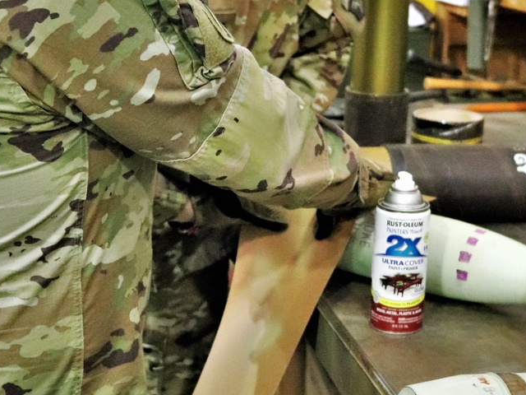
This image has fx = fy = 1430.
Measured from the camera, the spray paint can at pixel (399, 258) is 212 cm away.
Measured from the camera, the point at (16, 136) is 185 cm away.
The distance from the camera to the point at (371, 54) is 288 cm.
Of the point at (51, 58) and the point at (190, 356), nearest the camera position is the point at (51, 58).
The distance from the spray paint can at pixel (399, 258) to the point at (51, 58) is 63 cm.
